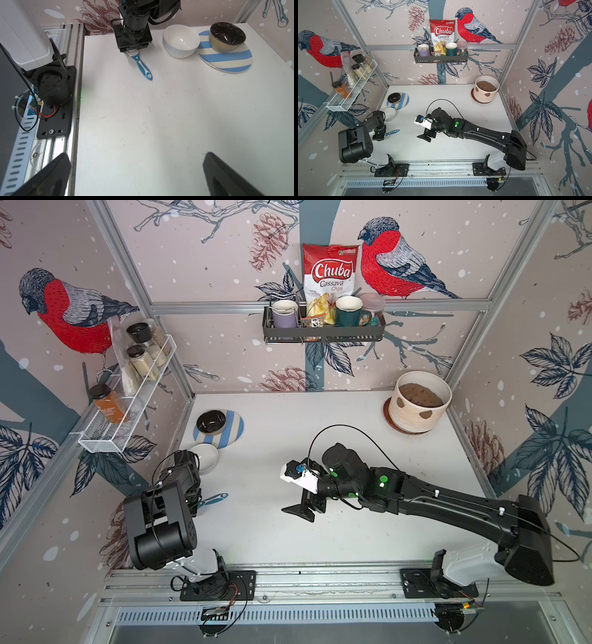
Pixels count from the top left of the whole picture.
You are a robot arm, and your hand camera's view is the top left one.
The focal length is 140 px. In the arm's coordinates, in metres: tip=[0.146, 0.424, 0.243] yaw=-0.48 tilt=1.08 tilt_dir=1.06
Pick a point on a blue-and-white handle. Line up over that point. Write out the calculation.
Blue-and-white handle: at (142, 66)
Where the gripper would land: (129, 176)
Gap right in the picture ≈ 0.032 m
Gap up in the picture ≈ 0.279 m
Picture right, in the arm's axes = (cos(yaw), sin(yaw)) = (cos(-0.48), sin(-0.48)) = (0.887, -0.462)
Picture up, in the arm's axes = (-sin(yaw), cos(yaw)) = (0.462, 0.887)
Move = gap right * picture right + gap up * picture up = 0.032 * (0.887, -0.462) + 0.279 * (0.462, 0.887) = (0.157, 0.233) m
New position = tip + move = (0.146, 0.424) + (0.157, 0.233) = (0.303, 0.657) m
Distance to move = sqrt(0.157^2 + 0.233^2) = 0.281 m
Lined up before moving (within 0.02 m)? 0.281 >= 0.02, so no
